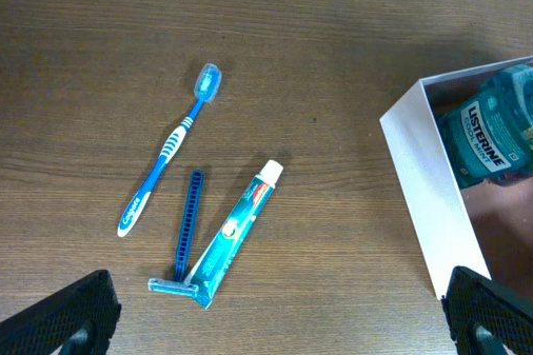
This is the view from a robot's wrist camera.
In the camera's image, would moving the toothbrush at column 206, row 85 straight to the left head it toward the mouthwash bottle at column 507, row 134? No
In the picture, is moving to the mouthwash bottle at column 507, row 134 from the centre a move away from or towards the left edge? Away from
